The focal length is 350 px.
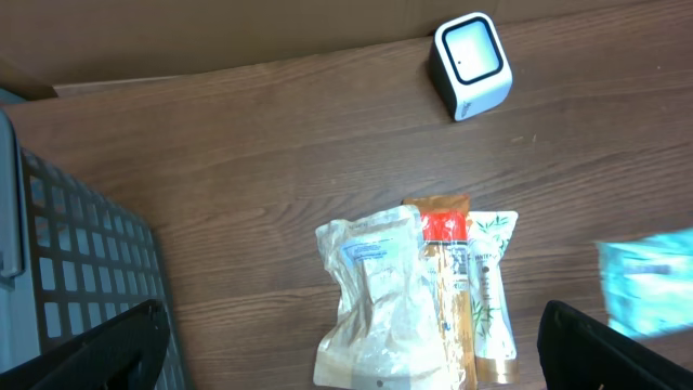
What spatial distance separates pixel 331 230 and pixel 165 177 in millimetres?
283

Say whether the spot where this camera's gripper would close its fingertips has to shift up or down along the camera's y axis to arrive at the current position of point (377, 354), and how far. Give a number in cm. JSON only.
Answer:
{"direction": "down", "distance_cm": 15.8}

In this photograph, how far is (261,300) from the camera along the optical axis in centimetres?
49.1

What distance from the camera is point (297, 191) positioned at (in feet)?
1.75

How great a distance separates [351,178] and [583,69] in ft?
1.35

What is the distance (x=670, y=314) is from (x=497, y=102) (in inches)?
14.28

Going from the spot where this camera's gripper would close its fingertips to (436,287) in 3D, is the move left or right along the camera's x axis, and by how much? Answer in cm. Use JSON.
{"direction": "right", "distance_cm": 11.4}

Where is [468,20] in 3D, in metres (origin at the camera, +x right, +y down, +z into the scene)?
(0.168, -0.246, 0.487)

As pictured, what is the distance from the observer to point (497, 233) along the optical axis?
0.46m

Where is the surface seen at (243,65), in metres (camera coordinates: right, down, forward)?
(-0.189, -0.236, 0.631)

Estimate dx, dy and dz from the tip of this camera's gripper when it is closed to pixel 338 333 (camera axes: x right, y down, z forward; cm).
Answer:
(-1.1, 14.1, 35.2)

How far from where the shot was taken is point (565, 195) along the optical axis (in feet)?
1.65

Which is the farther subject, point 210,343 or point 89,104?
point 89,104

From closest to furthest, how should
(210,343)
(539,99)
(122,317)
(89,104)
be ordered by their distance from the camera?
(122,317) → (210,343) → (539,99) → (89,104)

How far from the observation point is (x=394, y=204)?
0.52 m

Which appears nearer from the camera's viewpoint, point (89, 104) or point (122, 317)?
point (122, 317)

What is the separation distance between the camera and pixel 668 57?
0.55m

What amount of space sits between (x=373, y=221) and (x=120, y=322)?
1.369 ft

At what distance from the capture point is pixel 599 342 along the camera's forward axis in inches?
2.71

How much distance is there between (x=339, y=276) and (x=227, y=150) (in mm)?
267

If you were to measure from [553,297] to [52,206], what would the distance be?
1.894 ft

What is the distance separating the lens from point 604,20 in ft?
1.90

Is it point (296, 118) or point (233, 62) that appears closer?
point (296, 118)

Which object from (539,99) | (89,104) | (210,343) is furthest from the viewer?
(89,104)

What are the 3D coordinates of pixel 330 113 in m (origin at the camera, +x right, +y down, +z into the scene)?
(-0.028, -0.133, 0.565)

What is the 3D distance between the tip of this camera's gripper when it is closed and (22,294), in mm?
283

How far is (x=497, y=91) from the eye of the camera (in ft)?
1.66
